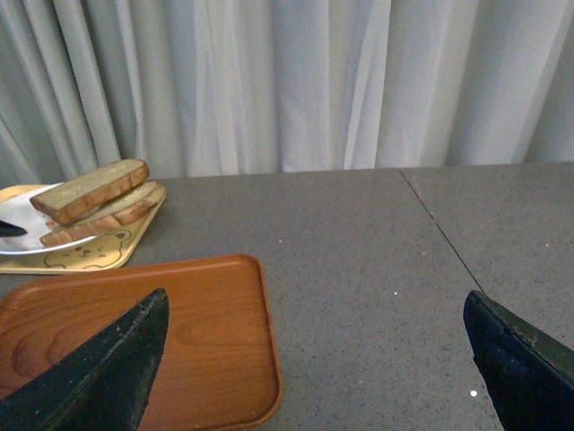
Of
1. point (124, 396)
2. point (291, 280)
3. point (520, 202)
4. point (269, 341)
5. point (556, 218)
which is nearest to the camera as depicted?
point (124, 396)

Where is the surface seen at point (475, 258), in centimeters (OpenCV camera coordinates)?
(25.7, 5.2, 48.4)

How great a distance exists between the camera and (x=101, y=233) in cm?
45.7

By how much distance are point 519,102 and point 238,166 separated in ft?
1.736

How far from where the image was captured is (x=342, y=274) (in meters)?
0.461

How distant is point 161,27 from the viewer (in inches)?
21.83

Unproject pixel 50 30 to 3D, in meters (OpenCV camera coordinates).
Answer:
(-0.358, -0.286, 0.536)

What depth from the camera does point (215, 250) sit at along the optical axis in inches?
19.84

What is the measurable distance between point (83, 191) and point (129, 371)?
45.0 centimetres

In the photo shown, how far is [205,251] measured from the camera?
1.648ft

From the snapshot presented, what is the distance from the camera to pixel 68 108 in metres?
0.600

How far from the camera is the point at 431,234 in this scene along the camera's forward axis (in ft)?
1.742

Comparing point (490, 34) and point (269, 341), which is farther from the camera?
point (490, 34)

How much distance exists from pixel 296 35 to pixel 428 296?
1.396 feet

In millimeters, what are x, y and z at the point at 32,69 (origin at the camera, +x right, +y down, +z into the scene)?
(-402, -237, 559)

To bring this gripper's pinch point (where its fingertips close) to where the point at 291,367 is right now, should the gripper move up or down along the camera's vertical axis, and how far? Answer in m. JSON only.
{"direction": "down", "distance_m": 0.122}

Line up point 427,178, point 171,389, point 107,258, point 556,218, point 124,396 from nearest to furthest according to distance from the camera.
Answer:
point 124,396 → point 171,389 → point 107,258 → point 556,218 → point 427,178

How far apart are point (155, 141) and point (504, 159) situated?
0.679 meters

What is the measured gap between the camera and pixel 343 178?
2.260 feet

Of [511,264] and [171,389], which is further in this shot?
[511,264]

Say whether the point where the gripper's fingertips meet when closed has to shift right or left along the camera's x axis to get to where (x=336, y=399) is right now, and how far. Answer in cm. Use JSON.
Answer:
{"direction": "right", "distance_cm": 3.7}

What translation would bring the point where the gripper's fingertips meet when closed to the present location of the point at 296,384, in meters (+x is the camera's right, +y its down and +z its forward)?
(0.001, 0.132, 0.233)

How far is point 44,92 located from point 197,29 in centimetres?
27.9

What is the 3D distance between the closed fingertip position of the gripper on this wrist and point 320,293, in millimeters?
341

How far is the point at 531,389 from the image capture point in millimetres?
75

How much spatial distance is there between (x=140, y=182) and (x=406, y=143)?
472 mm

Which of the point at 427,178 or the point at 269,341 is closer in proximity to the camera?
the point at 269,341
